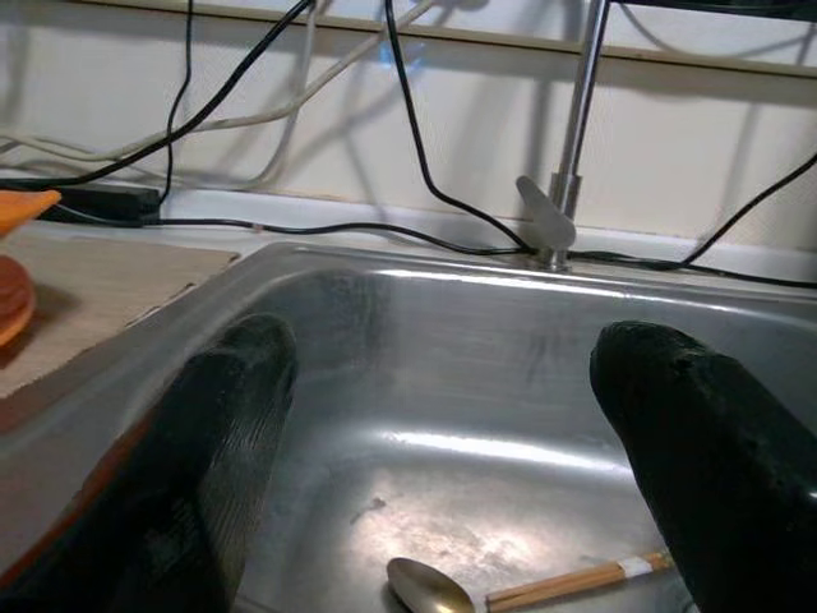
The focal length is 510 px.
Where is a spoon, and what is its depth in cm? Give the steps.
Position in the image: (428, 588)
Opposite edges: (388, 584), (460, 584)
Size in the image = 460 − 388 = 72 px
Real size ≈ 4.9 cm
Distance = focal length × real size ÷ size in the image = 510 × 4.9 ÷ 72 = 34.7 cm
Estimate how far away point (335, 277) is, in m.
0.43
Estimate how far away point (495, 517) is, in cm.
42.9
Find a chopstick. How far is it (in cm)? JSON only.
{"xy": [575, 580], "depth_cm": 37.3}
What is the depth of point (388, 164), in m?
0.54
